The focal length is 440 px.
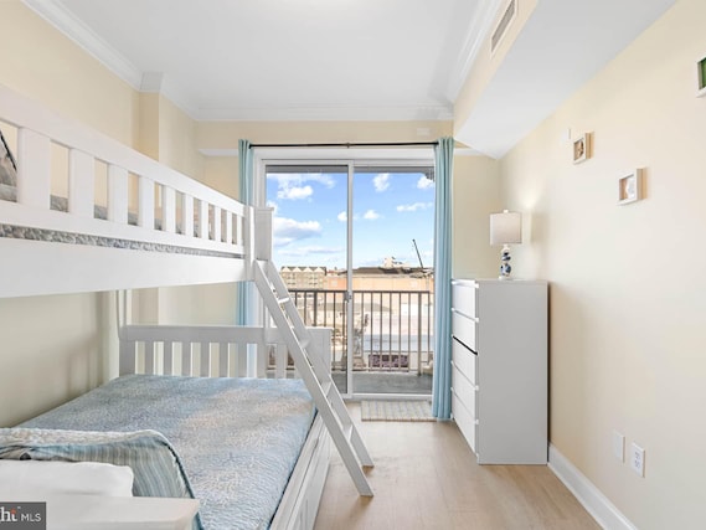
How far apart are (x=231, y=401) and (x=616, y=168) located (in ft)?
7.07

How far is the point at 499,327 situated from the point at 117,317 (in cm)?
248

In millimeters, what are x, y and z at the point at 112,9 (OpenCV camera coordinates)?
(-1286, -1365, 2390)

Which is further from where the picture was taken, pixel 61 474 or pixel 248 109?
pixel 248 109

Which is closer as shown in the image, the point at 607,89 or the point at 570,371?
the point at 607,89

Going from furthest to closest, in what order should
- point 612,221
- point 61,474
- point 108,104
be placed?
point 108,104 → point 612,221 → point 61,474

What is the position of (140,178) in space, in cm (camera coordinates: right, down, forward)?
(-66, -27, 138)

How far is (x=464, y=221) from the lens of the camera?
12.6 feet

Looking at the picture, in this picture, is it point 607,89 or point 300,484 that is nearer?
point 300,484

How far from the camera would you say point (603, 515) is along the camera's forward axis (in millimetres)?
2080

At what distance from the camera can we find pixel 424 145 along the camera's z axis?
369 centimetres

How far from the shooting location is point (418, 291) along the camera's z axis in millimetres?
4338

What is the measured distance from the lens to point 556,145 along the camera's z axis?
8.79ft

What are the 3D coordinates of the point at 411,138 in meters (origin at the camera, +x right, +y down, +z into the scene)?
(0.49, -1.07, 3.75)

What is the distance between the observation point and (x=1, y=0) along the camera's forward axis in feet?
6.92

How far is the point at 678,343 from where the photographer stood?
1616mm

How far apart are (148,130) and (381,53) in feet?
5.78

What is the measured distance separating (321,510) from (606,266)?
1.82m

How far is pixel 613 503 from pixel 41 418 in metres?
2.65

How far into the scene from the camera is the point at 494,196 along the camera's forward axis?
152 inches

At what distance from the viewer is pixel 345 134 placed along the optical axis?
3782mm

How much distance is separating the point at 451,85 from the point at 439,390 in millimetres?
2336

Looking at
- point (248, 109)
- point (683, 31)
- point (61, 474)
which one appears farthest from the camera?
point (248, 109)
